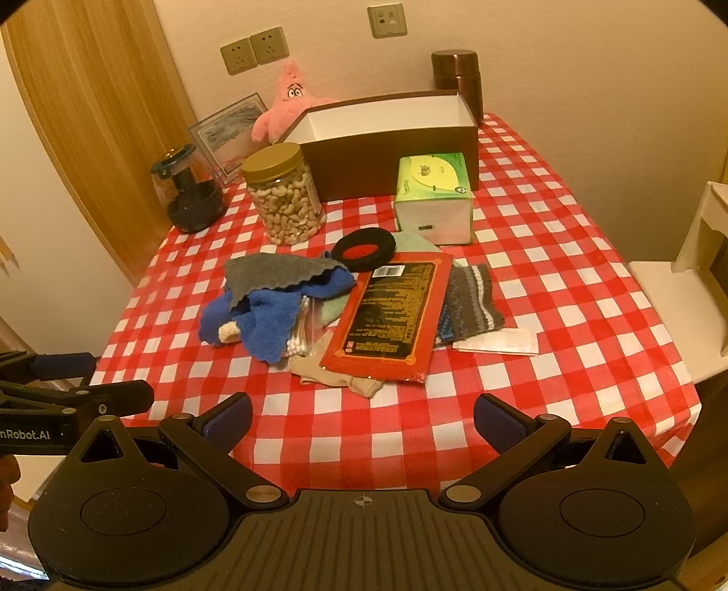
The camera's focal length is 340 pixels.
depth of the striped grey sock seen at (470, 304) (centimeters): 33
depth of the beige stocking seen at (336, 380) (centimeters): 33
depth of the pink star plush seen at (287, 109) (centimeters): 70
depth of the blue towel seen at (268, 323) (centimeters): 35
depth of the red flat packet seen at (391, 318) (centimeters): 34
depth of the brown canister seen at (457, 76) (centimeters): 64
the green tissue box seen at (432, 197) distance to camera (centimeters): 40
